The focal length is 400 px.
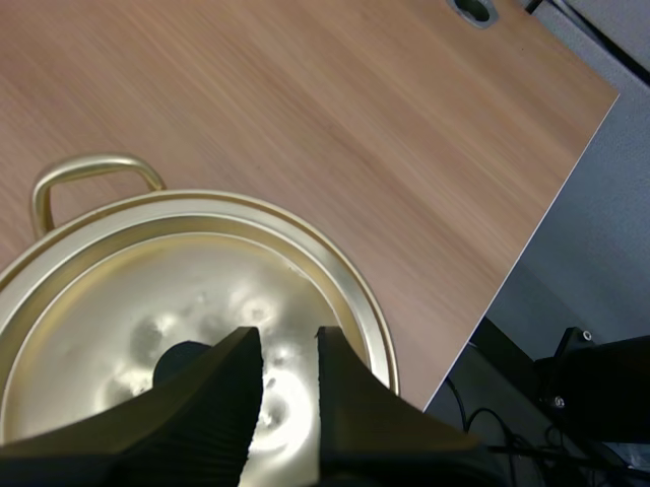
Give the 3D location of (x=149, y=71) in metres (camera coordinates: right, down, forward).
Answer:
(-0.142, -0.133, 0.304)

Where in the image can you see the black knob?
[181,363]

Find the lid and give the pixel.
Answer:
[123, 294]

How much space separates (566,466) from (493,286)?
101.3 centimetres

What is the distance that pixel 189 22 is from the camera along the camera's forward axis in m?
0.34

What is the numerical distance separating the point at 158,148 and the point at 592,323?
871 mm

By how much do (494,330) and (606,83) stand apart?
63.2cm

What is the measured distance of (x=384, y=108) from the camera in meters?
0.37

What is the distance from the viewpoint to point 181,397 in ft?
0.25

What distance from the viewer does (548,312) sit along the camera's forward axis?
855 millimetres

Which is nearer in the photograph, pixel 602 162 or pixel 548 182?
pixel 548 182

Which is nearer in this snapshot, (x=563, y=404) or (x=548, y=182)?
(x=563, y=404)

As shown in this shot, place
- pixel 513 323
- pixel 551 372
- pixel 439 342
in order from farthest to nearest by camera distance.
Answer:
pixel 513 323 → pixel 551 372 → pixel 439 342

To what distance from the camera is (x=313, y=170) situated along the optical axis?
1.032ft

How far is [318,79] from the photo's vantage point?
1.185 ft

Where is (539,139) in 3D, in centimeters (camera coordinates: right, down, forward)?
(23.2, -11.6, 43.9)

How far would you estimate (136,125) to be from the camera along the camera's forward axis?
0.28 m

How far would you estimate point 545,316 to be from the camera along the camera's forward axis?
865 millimetres

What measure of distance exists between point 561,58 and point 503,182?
291 mm
